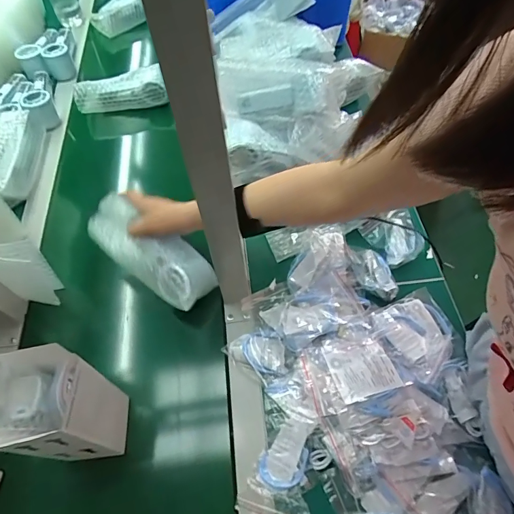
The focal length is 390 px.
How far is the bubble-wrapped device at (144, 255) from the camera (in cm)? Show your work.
Opposite edges: (98, 206), (209, 292)
Physical size ≈ 20.7 cm
Size in the image = √((209 - 98)² + (292 - 206)²) = 140 px
Depth = focal length · physical size / size in the image = 390 · 20.7 / 140 = 57.7 cm
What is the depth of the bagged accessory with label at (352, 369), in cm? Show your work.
Opposite edges: (306, 390), (385, 351)
Physical size ≈ 11.2 cm
Size in the image = √((385 - 306)² + (390 - 351)²) = 88 px
Depth = focal length · physical size / size in the image = 390 · 11.2 / 88 = 49.6 cm
